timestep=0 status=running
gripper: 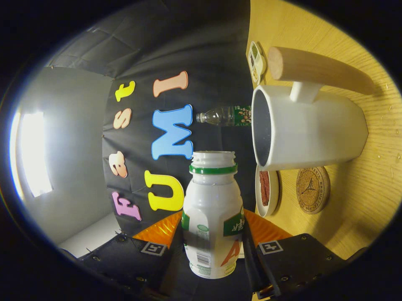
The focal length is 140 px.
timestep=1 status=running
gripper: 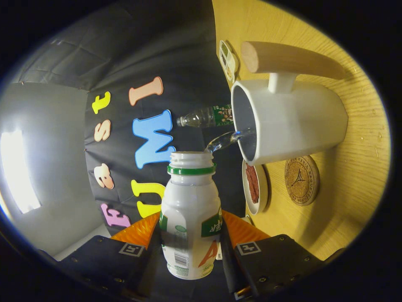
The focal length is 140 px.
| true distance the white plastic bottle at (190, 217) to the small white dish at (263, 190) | 21.7 cm. |
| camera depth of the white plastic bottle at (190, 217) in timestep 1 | 8.5 cm. |
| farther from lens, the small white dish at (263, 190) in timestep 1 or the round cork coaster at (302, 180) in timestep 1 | The small white dish. |
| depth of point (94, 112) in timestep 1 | 85.3 cm. |
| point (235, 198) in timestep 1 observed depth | 70.9 cm. |
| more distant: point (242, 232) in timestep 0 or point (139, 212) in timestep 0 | Point (139, 212) in timestep 0. |
